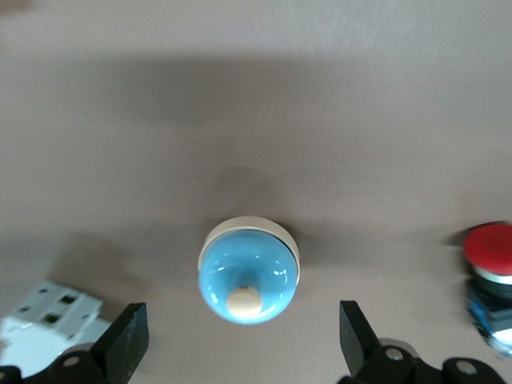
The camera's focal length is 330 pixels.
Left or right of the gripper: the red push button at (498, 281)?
right
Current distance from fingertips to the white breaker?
about 13.4 cm
